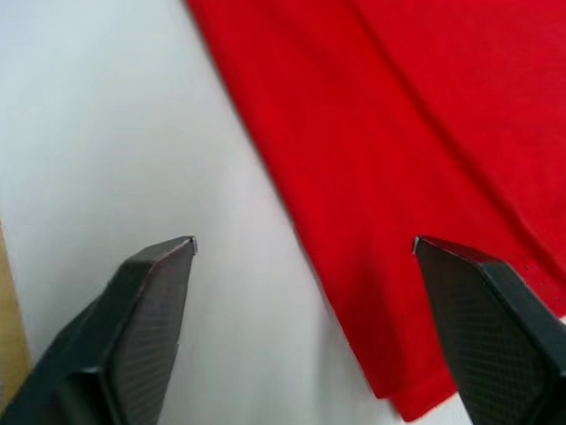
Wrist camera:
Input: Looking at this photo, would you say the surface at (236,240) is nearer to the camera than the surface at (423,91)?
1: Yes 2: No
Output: 1: Yes
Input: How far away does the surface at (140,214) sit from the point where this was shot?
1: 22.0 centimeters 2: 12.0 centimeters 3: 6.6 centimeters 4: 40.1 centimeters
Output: 2: 12.0 centimeters
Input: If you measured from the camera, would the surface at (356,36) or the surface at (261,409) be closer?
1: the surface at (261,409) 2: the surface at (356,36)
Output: 1: the surface at (261,409)
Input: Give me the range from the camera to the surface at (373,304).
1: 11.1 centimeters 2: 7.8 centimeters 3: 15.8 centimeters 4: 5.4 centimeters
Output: 1: 11.1 centimeters
